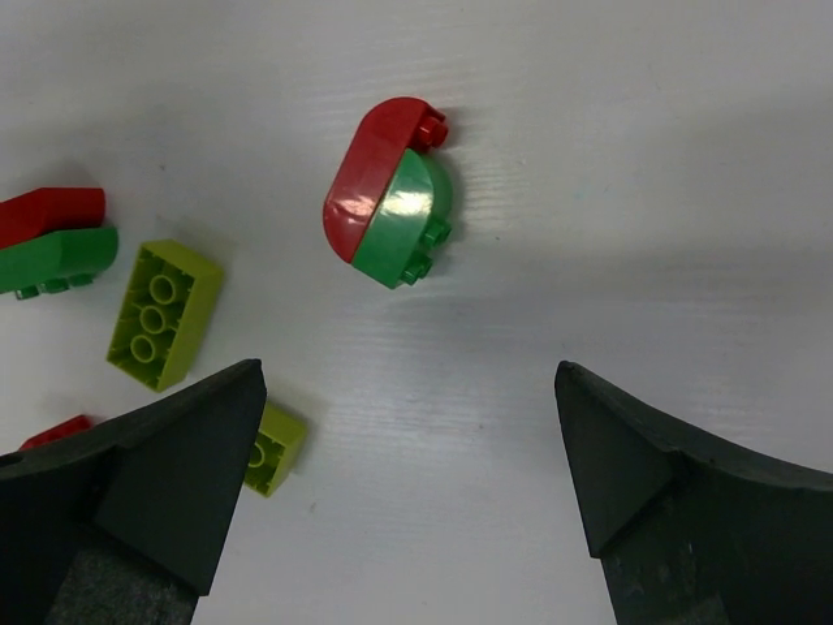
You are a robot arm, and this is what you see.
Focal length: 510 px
Operator: If the red lego at (x=42, y=211) were slid sideways to the farther side edge of the photo, which edge would it reach, right or left?
[1] left
[2] right
Robot: 2
Operator: Which of the two gets the larger horizontal pixel coordinate, the yellow-green lego at (x=175, y=283) or the red lego at (x=42, y=211)?
[1] the red lego
[2] the yellow-green lego
Robot: 2
